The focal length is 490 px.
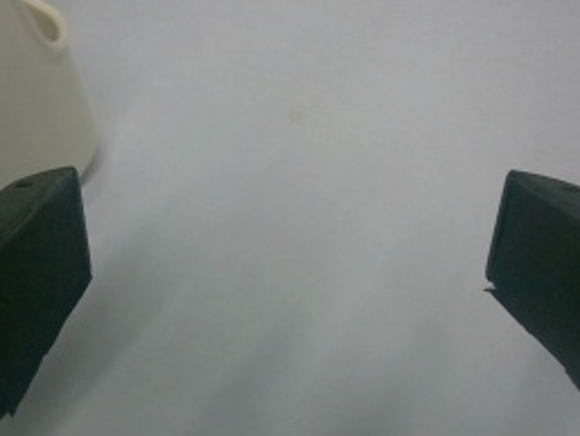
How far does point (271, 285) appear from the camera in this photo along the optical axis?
0.148 metres

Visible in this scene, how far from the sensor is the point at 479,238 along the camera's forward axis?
0.516 feet

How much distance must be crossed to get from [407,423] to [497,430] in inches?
0.86

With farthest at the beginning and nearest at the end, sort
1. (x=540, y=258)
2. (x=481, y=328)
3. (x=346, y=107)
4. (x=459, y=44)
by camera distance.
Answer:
(x=459, y=44) > (x=346, y=107) > (x=481, y=328) > (x=540, y=258)

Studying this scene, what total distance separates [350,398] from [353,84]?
0.125 metres

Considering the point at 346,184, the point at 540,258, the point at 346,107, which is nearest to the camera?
the point at 540,258

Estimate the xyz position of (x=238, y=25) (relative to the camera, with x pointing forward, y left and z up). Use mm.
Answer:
(228, 25, 90)

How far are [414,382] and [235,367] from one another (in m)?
0.048

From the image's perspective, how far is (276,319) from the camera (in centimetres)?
14.2

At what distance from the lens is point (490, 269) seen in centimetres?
9.9

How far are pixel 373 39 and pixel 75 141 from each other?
13.6 centimetres

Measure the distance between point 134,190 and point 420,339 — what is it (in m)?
0.106

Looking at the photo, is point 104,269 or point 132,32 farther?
point 132,32

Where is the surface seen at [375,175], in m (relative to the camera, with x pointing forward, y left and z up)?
(0.173, -0.029, 0.015)

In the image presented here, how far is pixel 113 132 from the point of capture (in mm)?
188

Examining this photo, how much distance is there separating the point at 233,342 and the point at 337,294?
3.3 cm

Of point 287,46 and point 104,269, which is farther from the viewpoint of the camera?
point 287,46

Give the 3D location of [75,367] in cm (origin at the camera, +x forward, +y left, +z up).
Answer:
(13.4, 6.0, -4.2)

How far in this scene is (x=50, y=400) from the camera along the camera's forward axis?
128 mm

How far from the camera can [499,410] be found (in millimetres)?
127

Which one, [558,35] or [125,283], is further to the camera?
[558,35]

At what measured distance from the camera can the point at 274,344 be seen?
0.138 meters

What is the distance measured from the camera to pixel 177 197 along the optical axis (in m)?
0.169
